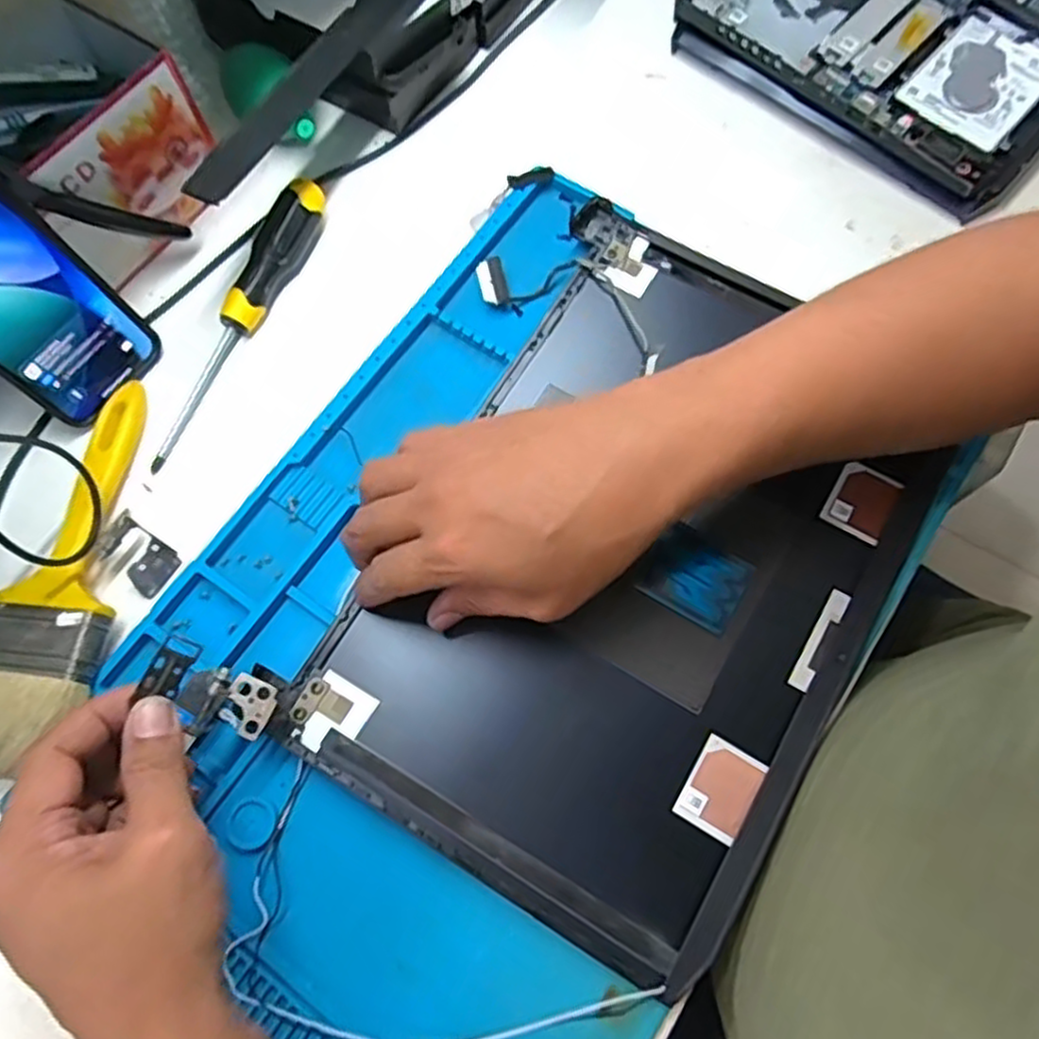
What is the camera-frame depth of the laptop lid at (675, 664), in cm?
39.9
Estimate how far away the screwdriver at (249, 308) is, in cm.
45.2
